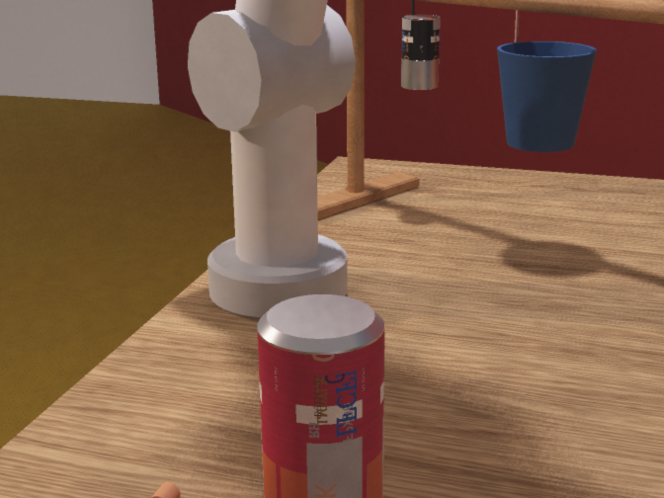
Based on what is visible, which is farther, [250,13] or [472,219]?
[472,219]

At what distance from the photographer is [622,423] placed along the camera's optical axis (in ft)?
1.956

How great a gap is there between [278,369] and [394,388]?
0.245m

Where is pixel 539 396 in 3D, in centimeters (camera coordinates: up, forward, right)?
(-9.2, 62.7, 12.8)

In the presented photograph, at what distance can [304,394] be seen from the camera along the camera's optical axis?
1.322ft

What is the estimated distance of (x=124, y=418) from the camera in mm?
606

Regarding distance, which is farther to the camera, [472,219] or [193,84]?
[472,219]

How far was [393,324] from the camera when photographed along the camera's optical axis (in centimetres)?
72.9

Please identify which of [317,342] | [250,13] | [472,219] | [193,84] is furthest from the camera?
[472,219]

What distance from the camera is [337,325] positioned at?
40.9 cm

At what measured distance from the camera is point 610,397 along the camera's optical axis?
0.625m

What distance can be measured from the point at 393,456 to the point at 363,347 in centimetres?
18.1

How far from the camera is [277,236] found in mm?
735

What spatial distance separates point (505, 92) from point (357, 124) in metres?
0.207

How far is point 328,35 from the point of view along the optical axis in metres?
0.707

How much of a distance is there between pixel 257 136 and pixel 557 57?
234 mm

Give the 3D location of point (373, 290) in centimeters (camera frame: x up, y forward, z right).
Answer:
(-3.3, 78.8, 3.3)

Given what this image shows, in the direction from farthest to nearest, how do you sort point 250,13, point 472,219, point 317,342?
point 472,219, point 250,13, point 317,342

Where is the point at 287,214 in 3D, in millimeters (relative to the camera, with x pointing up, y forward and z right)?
(25, 730, -33)

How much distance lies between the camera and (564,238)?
2.940 feet

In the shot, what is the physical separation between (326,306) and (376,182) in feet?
1.986

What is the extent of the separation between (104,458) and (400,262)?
353mm

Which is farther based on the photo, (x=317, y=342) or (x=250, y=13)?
(x=250, y=13)
